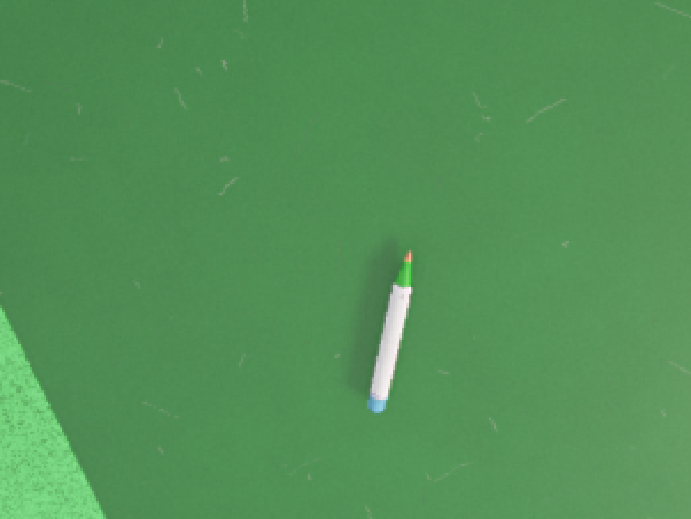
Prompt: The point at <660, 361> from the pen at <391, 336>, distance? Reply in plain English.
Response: Roughly 6.3 inches.

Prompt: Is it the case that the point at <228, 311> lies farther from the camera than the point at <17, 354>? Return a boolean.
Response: false

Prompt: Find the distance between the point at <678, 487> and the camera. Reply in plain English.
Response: The point at <678, 487> sits about 18.4 inches away.

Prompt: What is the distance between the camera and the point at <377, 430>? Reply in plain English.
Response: It's roughly 19.1 inches from the lens.

